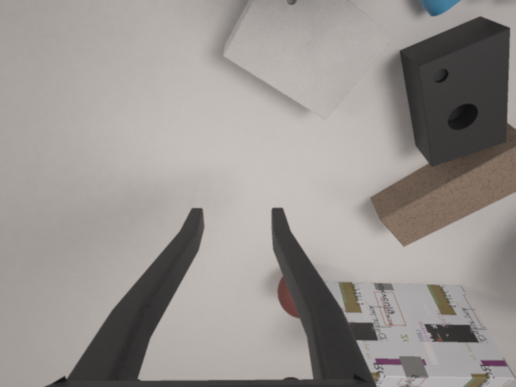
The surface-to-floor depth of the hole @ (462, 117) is 12 mm.
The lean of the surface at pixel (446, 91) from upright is 90 degrees.
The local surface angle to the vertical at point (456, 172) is 0 degrees.
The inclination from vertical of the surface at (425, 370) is 0 degrees.
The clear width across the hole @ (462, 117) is 16 mm.
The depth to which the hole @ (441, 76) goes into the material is 3 mm.
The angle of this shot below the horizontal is 51 degrees.
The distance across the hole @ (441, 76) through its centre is 7 mm.
